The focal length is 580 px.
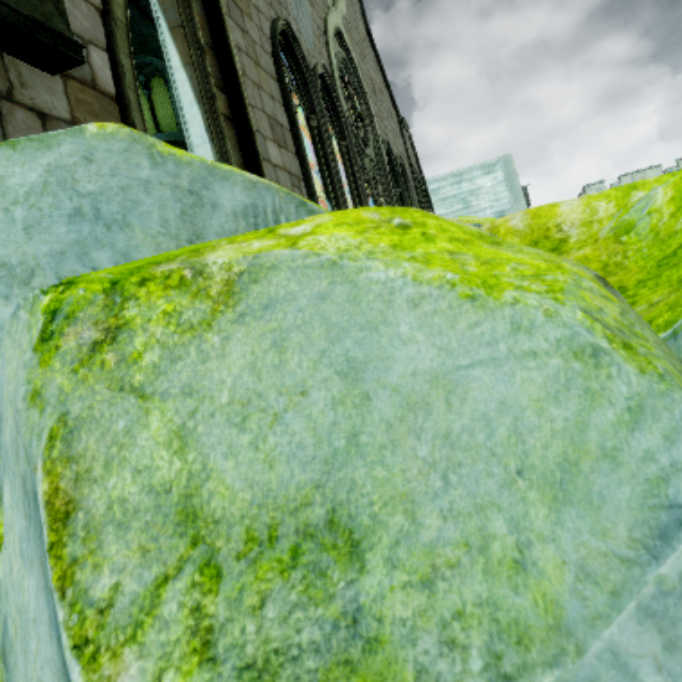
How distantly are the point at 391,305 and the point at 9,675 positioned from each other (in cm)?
111

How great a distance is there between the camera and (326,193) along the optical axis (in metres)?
11.8

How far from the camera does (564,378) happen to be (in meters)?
0.97

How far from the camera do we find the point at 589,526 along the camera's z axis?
867mm

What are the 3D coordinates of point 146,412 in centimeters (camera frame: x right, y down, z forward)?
(-38, 14, 119)

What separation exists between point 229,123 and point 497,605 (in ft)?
27.5

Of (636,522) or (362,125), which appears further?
(362,125)

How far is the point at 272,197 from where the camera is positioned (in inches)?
129

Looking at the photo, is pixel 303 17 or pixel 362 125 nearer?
pixel 303 17

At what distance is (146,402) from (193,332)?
18 cm

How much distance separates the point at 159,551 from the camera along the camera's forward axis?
1.03 meters

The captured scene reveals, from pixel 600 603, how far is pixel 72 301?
128cm

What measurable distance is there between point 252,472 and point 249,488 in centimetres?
3

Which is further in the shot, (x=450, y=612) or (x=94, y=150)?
(x=94, y=150)

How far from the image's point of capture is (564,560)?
33.8 inches

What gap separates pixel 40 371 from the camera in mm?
1299

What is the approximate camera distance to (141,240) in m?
2.95

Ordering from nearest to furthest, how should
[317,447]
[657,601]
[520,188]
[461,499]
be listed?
[657,601] → [461,499] → [317,447] → [520,188]

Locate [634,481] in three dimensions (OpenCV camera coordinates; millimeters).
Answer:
(465, 222, 870)

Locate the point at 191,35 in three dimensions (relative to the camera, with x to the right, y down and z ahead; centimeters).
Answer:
(-195, -409, 789)

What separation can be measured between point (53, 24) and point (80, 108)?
0.62 metres

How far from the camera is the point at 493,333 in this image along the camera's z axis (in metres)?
1.07

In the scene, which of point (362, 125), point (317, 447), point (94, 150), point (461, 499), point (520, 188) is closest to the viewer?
point (461, 499)
